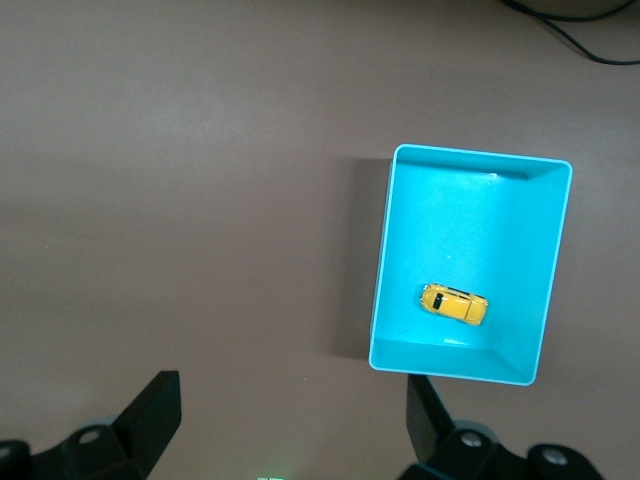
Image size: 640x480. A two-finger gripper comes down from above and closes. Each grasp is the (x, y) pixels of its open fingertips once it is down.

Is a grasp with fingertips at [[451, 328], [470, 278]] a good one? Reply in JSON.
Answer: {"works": true}

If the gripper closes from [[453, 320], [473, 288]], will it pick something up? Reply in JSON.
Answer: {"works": true}

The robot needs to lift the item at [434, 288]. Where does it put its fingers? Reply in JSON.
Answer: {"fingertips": [[444, 319], [458, 283]]}

